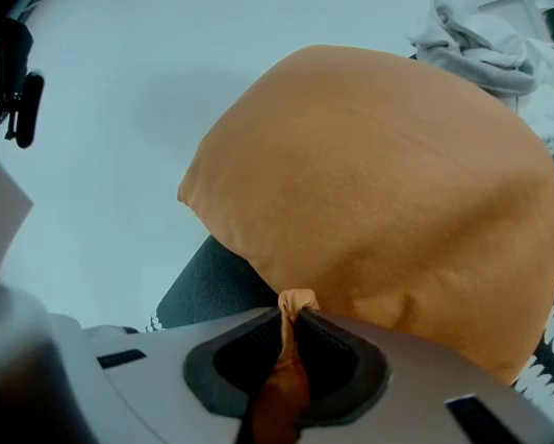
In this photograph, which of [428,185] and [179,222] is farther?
[179,222]

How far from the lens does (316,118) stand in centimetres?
12.3

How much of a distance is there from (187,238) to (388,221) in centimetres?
38.8

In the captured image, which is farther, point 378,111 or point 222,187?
point 222,187

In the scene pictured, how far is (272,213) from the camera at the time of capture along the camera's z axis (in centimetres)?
13.6

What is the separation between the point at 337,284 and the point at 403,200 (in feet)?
0.252

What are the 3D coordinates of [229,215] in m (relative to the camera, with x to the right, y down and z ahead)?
(-0.050, -0.007, 0.164)

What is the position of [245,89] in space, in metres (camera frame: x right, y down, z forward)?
(-0.070, -0.274, 0.272)

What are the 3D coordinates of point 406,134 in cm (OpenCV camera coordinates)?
(9.7, -6.8, 8.9)

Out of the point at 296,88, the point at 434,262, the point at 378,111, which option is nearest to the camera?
the point at 434,262

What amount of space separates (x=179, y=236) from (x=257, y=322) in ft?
1.135

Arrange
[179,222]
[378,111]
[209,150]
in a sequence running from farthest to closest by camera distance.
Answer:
[179,222] → [209,150] → [378,111]

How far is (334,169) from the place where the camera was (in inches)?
4.41

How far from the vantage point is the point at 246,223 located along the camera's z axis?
0.493ft

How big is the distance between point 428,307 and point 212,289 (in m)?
0.339

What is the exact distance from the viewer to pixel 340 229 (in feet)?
0.351

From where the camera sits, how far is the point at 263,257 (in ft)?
0.469

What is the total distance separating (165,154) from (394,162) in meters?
0.391

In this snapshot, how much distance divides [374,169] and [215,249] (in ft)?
1.004

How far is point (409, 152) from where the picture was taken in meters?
0.087

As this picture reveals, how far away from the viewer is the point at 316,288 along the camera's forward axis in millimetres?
117

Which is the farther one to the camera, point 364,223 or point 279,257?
point 279,257

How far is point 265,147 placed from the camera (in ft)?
0.495
